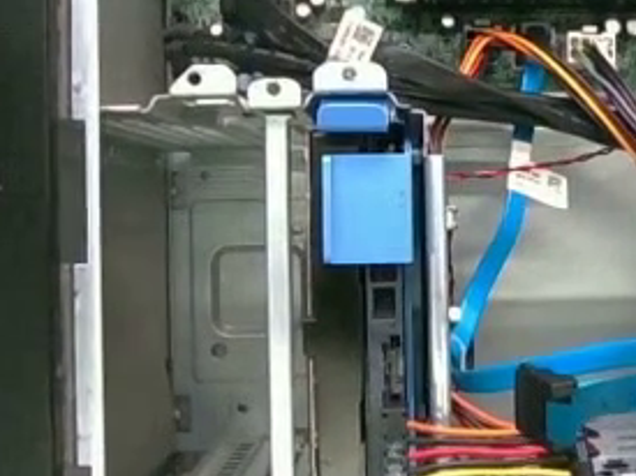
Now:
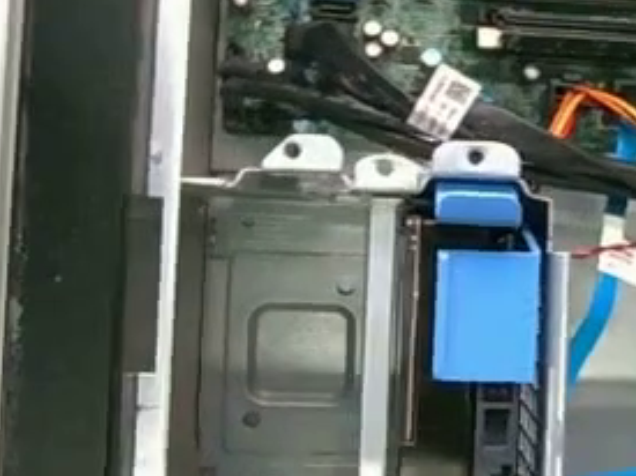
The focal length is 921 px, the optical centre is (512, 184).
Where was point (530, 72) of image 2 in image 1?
[446, 21]
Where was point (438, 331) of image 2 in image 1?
[326, 223]
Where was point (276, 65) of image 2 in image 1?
[216, 29]
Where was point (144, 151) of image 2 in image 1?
[67, 82]
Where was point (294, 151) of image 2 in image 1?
[196, 79]
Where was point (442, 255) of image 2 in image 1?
[326, 159]
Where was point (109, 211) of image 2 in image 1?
[39, 131]
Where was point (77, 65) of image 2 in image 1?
[5, 13]
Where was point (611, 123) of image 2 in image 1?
[521, 63]
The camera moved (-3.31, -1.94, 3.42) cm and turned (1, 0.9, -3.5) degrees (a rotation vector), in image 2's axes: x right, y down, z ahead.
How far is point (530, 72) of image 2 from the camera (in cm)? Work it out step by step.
In image 1: (446, 21)
Lens distortion: small
With the camera's turn undone = (446, 21) rotated by (-1, -0.9, 3.5) degrees = (441, 33)
Disparity in x = 441 - 530 = -89 px
Pixels from centre = 441 - 512 = -71 px
Depth = (focal length * move right - pixels from centre * move ahead) / disparity = (921 * (-3.31) - (-71) * 3.42) / (-89) = (-3048.51 - (-242.82)) / (-89) = -2805.69 / (-89) = 31.5 cm
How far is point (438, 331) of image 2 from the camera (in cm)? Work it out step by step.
In image 1: (326, 223)
Lens distortion: small
With the camera's turn undone = (326, 223) rotated by (-1, -0.9, 3.5) degrees = (308, 227)
Disparity in x = 308 - 438 = -130 px
Pixels from centre = 308 - 512 = -204 px
Depth = (focal length * move right - pixels from centre * move ahead) / disparity = (921 * (-3.31) - (-204) * 3.42) / (-130) = (-3048.51 - (-697.68)) / (-130) = -2350.83 / (-130) = 18.1 cm
